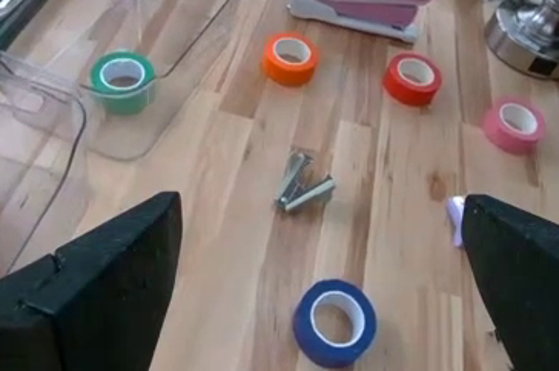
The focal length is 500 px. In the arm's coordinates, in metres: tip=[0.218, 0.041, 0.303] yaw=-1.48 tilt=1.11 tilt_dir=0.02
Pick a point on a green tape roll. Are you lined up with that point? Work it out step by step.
Green tape roll: at (120, 75)
Going straight down, the gripper lands: below the image
Offset right in the image ≈ -0.138 m
Offset up in the image ≈ 0.325 m
Image right, in the arm's axes = (cos(yaw), sin(yaw)) = (cos(-1.48), sin(-1.48)) = (0.091, -0.996)
Image up, in the arm's axes = (-sin(yaw), cos(yaw)) = (0.996, 0.091)
Move = offset right × image right + offset up × image up = -0.138 × (0.091, -0.996) + 0.325 × (0.996, 0.091) = (0.311, 0.167) m
New position = tip + move = (0.218, 0.041) + (0.311, 0.167) = (0.529, 0.208) m
Distance to move = √(0.311² + 0.167²) = 0.353 m
Lined up (within 0.02 m)? 0.353 ≥ 0.02, so no
